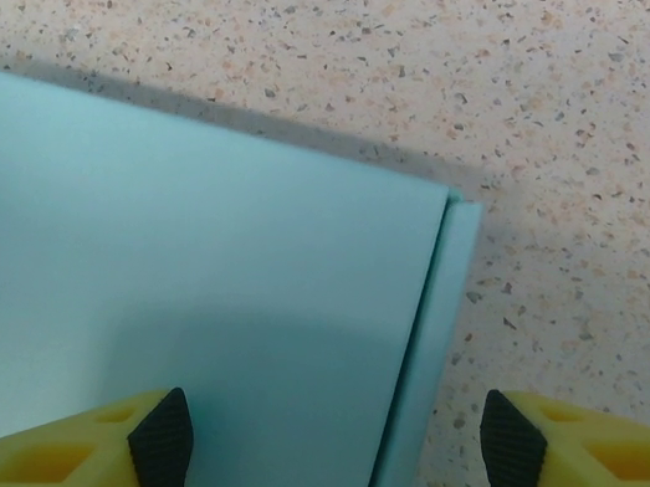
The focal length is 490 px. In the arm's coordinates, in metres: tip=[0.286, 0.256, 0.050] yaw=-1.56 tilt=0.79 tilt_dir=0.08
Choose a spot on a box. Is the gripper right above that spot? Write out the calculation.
Box: at (178, 244)
Going straight down, the gripper lands at: (337, 416)
Gap right in the image ≈ -0.035 m
Gap up in the image ≈ 0.036 m
Image right, in the arm's axes = (cos(yaw), sin(yaw)) = (cos(-1.56), sin(-1.56)) = (0.011, -1.000)
Image up, in the arm's axes = (-sin(yaw), cos(yaw)) = (1.000, 0.011)
Move = gap right × image right + gap up × image up = -0.035 × (0.011, -1.000) + 0.036 × (1.000, 0.011) = (0.036, 0.035) m
New position = tip + move = (0.286, 0.256) + (0.036, 0.035) = (0.322, 0.291) m
Length of the move = √(0.036² + 0.035²) = 0.050 m
Lined up (within 0.02 m)? 0.050 ≥ 0.02, so no
